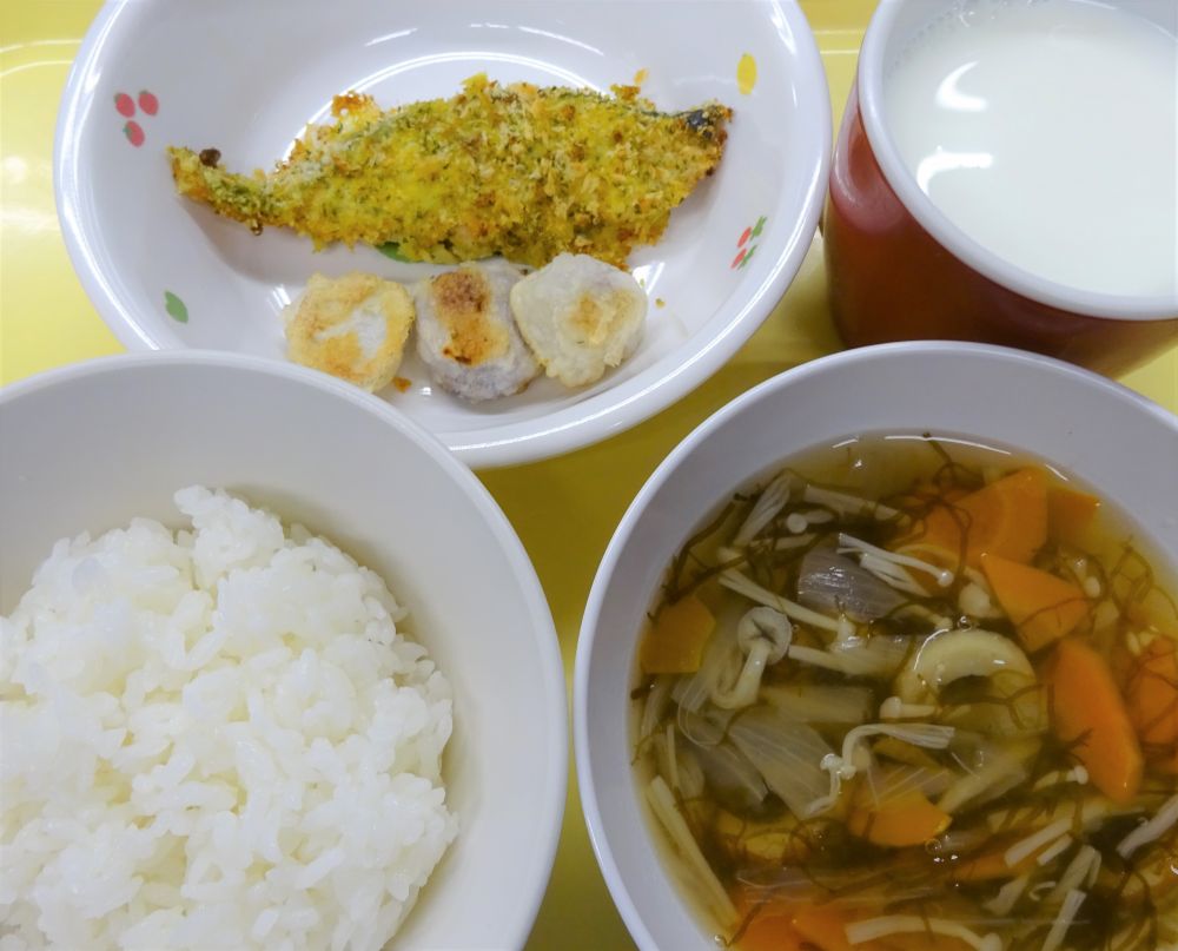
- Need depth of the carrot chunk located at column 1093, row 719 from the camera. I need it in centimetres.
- 24 cm
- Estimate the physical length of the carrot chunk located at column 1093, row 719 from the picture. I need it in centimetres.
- 3 cm
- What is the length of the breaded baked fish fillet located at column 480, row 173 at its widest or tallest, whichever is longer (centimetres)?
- 11 cm
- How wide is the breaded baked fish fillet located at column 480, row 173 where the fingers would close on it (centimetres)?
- 4 cm
